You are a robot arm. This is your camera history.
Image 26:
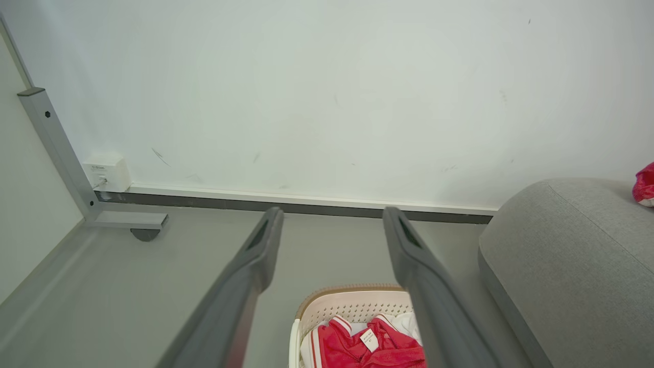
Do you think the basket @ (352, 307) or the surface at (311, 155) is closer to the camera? The basket @ (352, 307)
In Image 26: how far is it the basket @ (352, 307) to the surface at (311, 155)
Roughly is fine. 42 cm
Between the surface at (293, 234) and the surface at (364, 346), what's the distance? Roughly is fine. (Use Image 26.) 39 cm
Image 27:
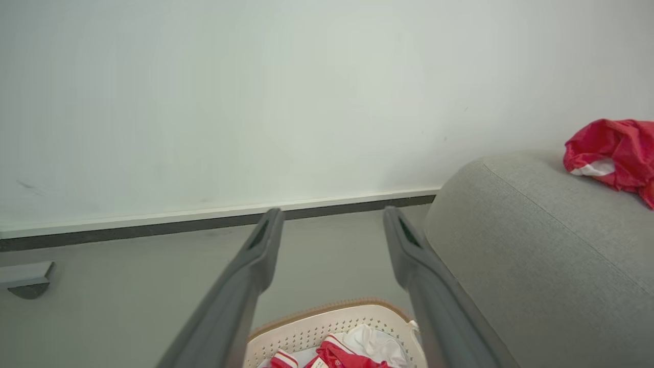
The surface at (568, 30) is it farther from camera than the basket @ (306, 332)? Yes
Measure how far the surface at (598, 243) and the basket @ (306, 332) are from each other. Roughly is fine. 46 cm
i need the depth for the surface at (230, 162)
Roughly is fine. 60 cm
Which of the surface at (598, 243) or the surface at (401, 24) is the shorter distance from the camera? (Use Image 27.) The surface at (598, 243)
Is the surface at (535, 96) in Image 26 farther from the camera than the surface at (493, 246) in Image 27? Yes
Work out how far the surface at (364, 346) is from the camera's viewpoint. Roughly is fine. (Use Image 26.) 45 cm
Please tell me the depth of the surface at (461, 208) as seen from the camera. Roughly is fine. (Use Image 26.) 86 cm
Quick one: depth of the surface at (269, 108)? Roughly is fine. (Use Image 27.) 55 cm
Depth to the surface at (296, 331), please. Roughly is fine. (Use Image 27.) 41 cm
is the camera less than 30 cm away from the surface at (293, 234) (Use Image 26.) No
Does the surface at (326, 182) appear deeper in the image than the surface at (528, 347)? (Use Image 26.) Yes
